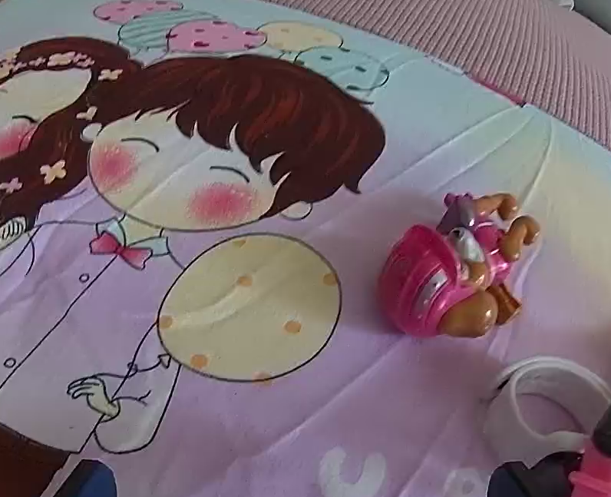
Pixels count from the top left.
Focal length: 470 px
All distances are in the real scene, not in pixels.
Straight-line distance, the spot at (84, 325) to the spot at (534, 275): 7 in.
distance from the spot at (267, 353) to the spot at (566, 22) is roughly 25 in
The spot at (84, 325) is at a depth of 6 in.
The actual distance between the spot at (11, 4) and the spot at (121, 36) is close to 7 in.
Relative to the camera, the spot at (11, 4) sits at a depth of 13 in.
